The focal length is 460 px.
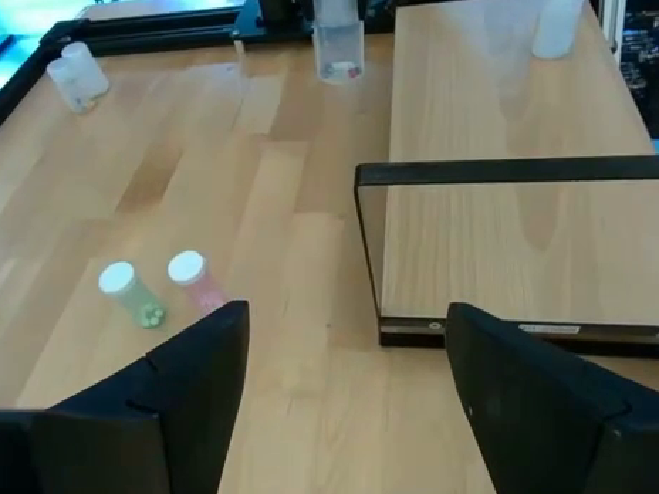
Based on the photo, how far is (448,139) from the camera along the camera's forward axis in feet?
1.296

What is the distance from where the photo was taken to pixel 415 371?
0.322 metres

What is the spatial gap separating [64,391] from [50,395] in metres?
0.011

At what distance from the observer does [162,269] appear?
407 mm

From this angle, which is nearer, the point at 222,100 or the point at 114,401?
the point at 114,401

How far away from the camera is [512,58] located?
45.3 cm

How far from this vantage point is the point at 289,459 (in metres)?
0.296

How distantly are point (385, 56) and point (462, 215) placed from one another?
310 millimetres

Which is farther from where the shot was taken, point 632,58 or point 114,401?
point 632,58

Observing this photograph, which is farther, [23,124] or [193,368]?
[23,124]

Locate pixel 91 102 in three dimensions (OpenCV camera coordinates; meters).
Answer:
(-0.316, -0.192, 0.592)

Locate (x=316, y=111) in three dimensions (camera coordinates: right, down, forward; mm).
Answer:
(-16, -153, 518)

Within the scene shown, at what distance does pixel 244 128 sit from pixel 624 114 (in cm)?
36.3

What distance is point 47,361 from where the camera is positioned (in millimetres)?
362

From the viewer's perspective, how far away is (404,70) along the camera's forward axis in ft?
1.530

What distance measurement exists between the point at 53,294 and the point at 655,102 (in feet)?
2.504

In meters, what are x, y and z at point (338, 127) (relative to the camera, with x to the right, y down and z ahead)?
(0.009, -0.129, 0.497)

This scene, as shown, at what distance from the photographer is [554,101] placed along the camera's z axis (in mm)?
407

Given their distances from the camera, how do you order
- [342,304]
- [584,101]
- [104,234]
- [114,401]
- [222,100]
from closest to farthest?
[114,401] → [342,304] → [584,101] → [104,234] → [222,100]

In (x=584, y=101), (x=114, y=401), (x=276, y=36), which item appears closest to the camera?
(x=114, y=401)

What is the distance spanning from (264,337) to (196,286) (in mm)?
67

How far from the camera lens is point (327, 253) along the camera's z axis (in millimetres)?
394

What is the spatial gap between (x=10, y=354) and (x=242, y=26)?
0.485m
